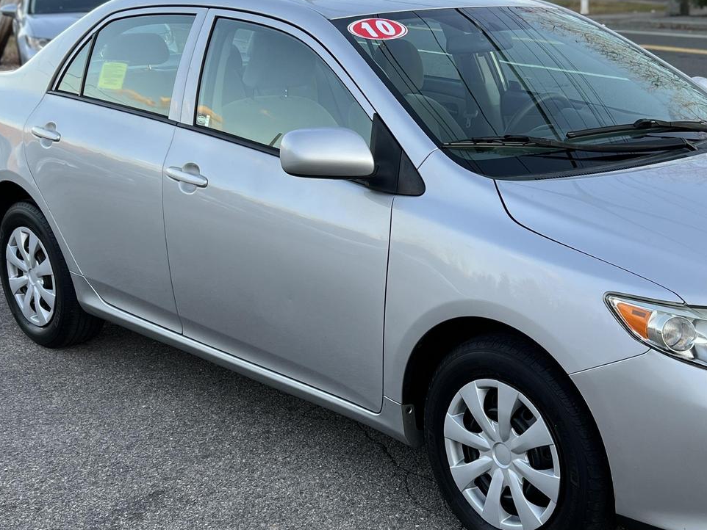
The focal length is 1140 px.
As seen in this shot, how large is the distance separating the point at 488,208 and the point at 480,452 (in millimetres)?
722

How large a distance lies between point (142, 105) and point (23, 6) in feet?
40.0

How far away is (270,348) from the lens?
4027mm

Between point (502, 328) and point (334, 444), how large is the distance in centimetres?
129

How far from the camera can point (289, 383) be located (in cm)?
402

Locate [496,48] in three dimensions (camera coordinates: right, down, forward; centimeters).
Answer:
(52, -79, 409)

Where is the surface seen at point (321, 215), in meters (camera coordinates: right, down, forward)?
(-0.10, -0.16, 3.69)

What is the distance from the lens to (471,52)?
4019 millimetres

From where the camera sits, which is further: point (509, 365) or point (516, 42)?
point (516, 42)

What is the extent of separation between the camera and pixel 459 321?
10.9 ft

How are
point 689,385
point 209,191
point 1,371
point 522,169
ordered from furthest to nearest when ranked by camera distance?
point 1,371
point 209,191
point 522,169
point 689,385

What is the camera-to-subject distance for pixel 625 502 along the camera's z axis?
295cm

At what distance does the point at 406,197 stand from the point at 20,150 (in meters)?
2.43

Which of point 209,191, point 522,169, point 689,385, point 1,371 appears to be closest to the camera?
point 689,385

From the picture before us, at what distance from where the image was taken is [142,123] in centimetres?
456

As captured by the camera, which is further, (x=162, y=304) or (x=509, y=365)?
(x=162, y=304)

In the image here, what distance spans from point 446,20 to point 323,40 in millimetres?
533

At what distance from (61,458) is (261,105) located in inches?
58.7

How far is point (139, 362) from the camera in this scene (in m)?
5.25

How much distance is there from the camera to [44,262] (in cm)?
530

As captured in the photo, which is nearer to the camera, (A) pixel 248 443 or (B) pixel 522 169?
(B) pixel 522 169

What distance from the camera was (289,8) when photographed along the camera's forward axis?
4148 millimetres

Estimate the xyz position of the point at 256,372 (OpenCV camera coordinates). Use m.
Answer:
(-0.34, 0.39, 4.16)
